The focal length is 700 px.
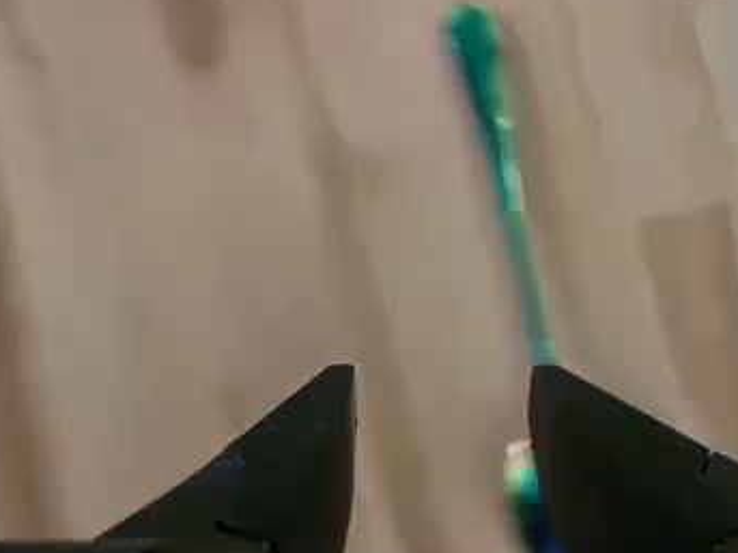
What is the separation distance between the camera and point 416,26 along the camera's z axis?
0.22 meters

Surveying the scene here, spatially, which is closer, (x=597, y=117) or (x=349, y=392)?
(x=349, y=392)

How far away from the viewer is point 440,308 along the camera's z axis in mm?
209

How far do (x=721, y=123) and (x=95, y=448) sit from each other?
0.711 ft

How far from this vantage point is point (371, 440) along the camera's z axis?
203 mm

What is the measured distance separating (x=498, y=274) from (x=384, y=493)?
0.07 meters

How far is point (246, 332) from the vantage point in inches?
8.05

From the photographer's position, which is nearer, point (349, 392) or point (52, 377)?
point (349, 392)

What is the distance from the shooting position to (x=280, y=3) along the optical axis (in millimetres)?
218

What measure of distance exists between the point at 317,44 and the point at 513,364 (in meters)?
0.12

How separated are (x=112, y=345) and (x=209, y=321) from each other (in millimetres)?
28

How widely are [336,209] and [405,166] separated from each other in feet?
0.08

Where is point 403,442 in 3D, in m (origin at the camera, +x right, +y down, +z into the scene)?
(0.010, 0.048, 0.203)

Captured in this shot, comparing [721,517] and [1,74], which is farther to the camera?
[1,74]

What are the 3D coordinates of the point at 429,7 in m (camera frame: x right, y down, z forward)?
(0.019, -0.085, 0.221)

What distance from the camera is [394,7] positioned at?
22.0 centimetres

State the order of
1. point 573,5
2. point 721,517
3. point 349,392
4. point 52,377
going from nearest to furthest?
1. point 721,517
2. point 349,392
3. point 52,377
4. point 573,5

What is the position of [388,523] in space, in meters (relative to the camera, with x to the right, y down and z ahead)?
(0.006, 0.071, 0.200)

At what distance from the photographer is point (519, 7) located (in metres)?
0.22

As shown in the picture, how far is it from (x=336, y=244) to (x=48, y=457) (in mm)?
101

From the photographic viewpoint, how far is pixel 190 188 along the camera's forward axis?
0.21 m

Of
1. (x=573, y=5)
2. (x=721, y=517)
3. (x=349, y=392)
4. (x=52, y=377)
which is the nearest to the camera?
(x=721, y=517)

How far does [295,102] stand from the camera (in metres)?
0.21
